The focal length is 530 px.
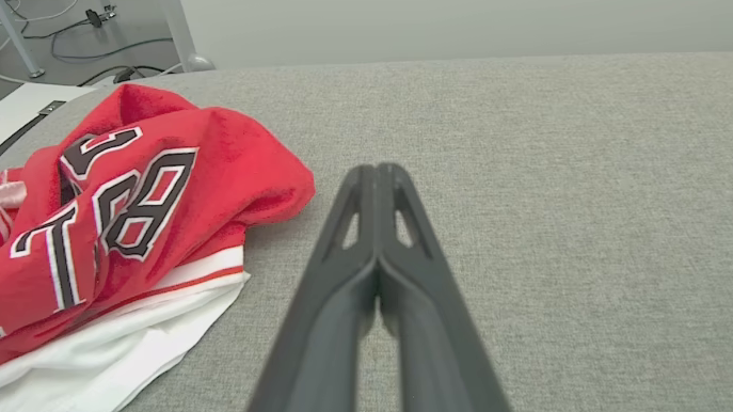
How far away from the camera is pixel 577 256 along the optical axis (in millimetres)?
271

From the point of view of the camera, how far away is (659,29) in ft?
2.046

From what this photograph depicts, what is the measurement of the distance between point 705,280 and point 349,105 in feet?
0.822

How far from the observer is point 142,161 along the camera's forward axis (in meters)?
0.231

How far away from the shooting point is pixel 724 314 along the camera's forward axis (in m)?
0.243

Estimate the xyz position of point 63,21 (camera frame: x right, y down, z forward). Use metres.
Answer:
(-0.920, -0.557, 1.491)

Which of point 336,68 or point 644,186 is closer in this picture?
point 644,186

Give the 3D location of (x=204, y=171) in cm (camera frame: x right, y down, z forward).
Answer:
(-8.1, -1.8, 25.7)

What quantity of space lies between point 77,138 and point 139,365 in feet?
0.376

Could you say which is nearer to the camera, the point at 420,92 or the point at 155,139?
the point at 155,139

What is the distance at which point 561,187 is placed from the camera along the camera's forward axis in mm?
307

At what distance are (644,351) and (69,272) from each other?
0.814 feet

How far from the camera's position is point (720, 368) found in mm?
227

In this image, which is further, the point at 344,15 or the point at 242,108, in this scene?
the point at 344,15

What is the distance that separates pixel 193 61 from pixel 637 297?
0.664 meters

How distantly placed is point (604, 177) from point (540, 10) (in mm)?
394

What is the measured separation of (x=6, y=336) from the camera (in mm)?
228

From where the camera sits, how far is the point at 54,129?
43.3cm

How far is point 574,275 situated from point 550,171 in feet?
0.256

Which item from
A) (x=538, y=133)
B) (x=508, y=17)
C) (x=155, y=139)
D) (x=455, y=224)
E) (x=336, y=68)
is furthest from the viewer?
(x=508, y=17)

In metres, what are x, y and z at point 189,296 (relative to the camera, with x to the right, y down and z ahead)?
(-0.086, 0.043, 0.257)

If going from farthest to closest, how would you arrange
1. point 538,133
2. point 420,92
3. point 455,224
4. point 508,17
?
point 508,17, point 420,92, point 538,133, point 455,224

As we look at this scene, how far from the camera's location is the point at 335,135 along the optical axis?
1.189 ft
